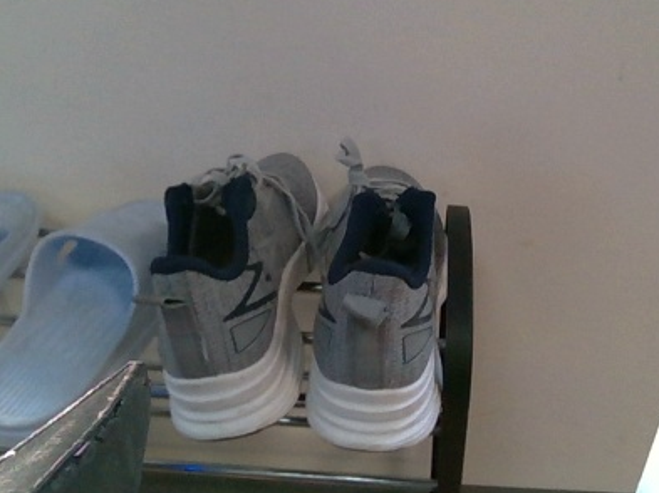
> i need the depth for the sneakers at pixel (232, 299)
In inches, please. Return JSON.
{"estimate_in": 15.5}
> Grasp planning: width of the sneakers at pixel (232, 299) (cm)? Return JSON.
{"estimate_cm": 8.9}
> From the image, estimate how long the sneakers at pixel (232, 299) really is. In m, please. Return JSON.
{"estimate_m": 0.192}
